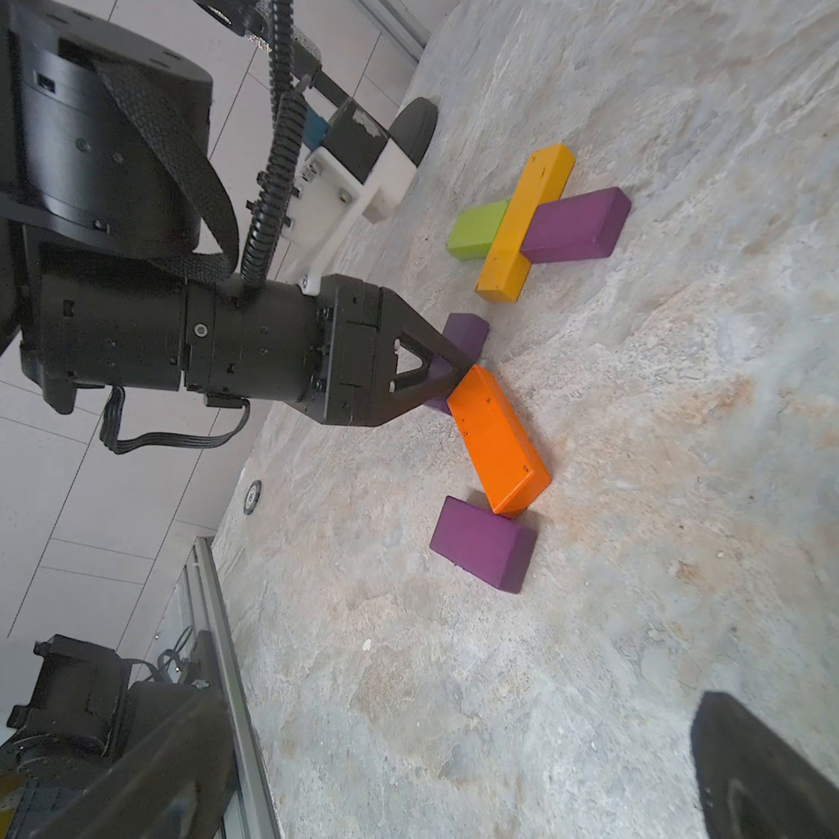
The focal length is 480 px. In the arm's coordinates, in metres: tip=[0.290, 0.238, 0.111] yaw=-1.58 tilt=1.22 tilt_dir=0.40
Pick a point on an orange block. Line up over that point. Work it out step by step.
Orange block: pixel (507, 462)
Where the gripper would land: (694, 736)
Gap right in the picture ≈ -0.057 m
Gap up in the picture ≈ 0.110 m
Picture right, in the arm's axes = (cos(yaw), sin(yaw)) = (cos(-1.58), sin(-1.58)) = (-0.009, -1.000)
Picture up, in the arm's axes = (-sin(yaw), cos(yaw)) = (1.000, -0.009)
Move = gap right × picture right + gap up × picture up = -0.057 × (-0.009, -1.000) + 0.110 × (1.000, -0.009) = (0.111, 0.056) m
New position = tip + move = (0.290, 0.238) + (0.111, 0.056) = (0.401, 0.294) m
Length of the move = √(0.111² + 0.056²) = 0.124 m
Lined up before moving (within 0.02 m)? 0.124 ≥ 0.02, so no
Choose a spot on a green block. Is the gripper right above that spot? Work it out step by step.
Green block: pixel (478, 221)
Where the gripper would land: (694, 736)
Gap right in the picture ≈ -0.068 m
Gap up in the picture ≈ 0.299 m
Picture right, in the arm's axes = (cos(yaw), sin(yaw)) = (cos(-1.58), sin(-1.58)) = (-0.009, -1.000)
Picture up, in the arm's axes = (-sin(yaw), cos(yaw)) = (1.000, -0.009)
Move = gap right × picture right + gap up × picture up = -0.068 × (-0.009, -1.000) + 0.299 × (1.000, -0.009) = (0.300, 0.065) m
New position = tip + move = (0.290, 0.238) + (0.300, 0.065) = (0.590, 0.303) m
Length of the move = √(0.300² + 0.065²) = 0.307 m
Lined up (within 0.02 m)? 0.307 ≥ 0.02, so no
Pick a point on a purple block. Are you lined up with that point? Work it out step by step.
Purple block: pixel (578, 226)
Where the gripper would land: (694, 736)
Gap right in the picture ≈ 0.005 m, after correcting for the viewing angle (in raw pixels, the point is left of the landing spot)
Gap up in the picture ≈ 0.218 m
Picture right, in the arm's axes = (cos(yaw), sin(yaw)) = (cos(-1.58), sin(-1.58)) = (-0.009, -1.000)
Picture up, in the arm's axes = (-sin(yaw), cos(yaw)) = (1.000, -0.009)
Move = gap right × picture right + gap up × picture up = 0.005 × (-0.009, -1.000) + 0.218 × (1.000, -0.009) = (0.218, -0.007) m
New position = tip + move = (0.290, 0.238) + (0.218, -0.007) = (0.508, 0.231) m
Length of the move = √(0.218² + (-0.007)²) = 0.218 m
Lined up (within 0.02 m)? 0.218 ≥ 0.02, so no
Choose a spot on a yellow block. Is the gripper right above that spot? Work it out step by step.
Yellow block: pixel (549, 164)
Where the gripper would land: (694, 736)
Gap right in the picture ≈ -0.005 m
Gap up in the picture ≈ 0.285 m
Picture right, in the arm's axes = (cos(yaw), sin(yaw)) = (cos(-1.58), sin(-1.58)) = (-0.009, -1.000)
Picture up, in the arm's axes = (-sin(yaw), cos(yaw)) = (1.000, -0.009)
Move = gap right × picture right + gap up × picture up = -0.005 × (-0.009, -1.000) + 0.285 × (1.000, -0.009) = (0.285, 0.002) m
New position = tip + move = (0.290, 0.238) + (0.285, 0.002) = (0.575, 0.240) m
Length of the move = √(0.285² + 0.002²) = 0.285 m
Lined up (within 0.02 m)? 0.285 ≥ 0.02, so no
